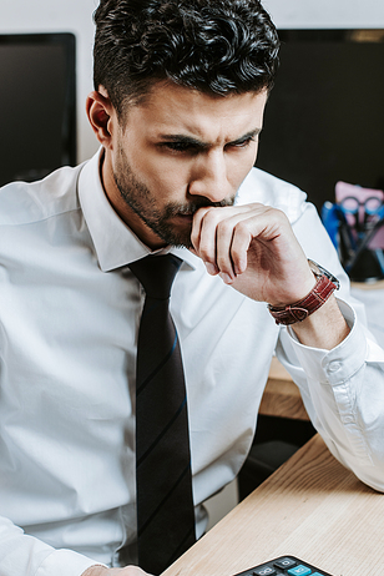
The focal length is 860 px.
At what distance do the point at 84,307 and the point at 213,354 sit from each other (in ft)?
0.64

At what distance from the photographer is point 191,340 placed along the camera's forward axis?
44.9 inches

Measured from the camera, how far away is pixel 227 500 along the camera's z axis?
2.11 metres

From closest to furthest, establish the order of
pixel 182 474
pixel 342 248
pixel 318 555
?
pixel 318 555 → pixel 182 474 → pixel 342 248

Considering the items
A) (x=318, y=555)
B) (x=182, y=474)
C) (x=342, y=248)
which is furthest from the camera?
(x=342, y=248)

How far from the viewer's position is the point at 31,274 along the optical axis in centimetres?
106

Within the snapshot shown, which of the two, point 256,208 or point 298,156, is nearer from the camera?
point 256,208

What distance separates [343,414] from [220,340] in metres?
0.21

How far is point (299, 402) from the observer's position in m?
1.27

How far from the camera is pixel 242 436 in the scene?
1.19 meters

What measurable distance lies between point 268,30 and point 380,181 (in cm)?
84

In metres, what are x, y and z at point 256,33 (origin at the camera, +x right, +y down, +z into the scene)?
(0.07, -0.29, 0.96)

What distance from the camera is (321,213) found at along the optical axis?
180cm

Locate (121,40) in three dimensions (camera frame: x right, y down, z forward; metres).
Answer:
(-0.08, -0.28, 0.96)

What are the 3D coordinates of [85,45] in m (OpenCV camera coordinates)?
(-0.26, -0.60, 2.12)

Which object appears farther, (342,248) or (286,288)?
(342,248)

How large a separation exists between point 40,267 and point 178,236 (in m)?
0.18

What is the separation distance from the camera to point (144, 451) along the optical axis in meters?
1.04

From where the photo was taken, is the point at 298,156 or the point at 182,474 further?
the point at 298,156

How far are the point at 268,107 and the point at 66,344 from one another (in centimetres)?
91

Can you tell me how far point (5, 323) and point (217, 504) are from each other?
3.97 ft

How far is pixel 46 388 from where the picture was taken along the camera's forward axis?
1.05 meters

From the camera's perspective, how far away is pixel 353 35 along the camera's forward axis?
172cm
